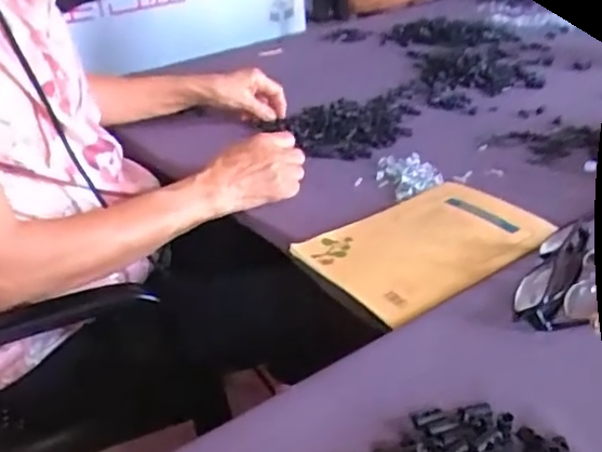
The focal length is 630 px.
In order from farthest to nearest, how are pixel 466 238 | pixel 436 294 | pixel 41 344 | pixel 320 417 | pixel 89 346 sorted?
pixel 89 346 > pixel 41 344 > pixel 466 238 > pixel 436 294 > pixel 320 417

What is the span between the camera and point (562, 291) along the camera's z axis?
1.542 feet

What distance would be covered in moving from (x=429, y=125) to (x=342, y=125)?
12.7cm

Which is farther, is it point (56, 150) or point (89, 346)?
point (89, 346)

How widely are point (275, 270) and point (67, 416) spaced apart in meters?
0.29

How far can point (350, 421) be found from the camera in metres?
0.38

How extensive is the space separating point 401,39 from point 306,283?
2.430ft

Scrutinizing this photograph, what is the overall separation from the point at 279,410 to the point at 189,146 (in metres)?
0.61

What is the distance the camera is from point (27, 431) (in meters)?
0.71

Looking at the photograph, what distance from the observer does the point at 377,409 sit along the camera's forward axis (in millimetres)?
384

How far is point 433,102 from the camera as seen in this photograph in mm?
950

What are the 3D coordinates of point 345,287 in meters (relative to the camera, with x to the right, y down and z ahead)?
(0.036, 0.050, 0.517)

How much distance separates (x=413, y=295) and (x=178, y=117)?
51.7 centimetres

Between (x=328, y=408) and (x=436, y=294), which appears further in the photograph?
(x=436, y=294)

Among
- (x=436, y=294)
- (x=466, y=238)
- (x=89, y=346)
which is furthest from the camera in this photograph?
(x=89, y=346)

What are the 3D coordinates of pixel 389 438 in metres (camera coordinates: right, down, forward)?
(0.052, 0.124, 0.368)

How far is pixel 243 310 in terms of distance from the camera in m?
0.75

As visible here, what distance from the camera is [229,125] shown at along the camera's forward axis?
92.3 cm

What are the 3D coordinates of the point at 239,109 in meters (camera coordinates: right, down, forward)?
(-0.089, -0.168, 0.908)

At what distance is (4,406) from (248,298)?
11.76 inches

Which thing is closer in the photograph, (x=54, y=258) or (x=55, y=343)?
(x=54, y=258)

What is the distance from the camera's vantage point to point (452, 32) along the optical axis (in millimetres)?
1253

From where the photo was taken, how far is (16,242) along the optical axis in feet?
1.66
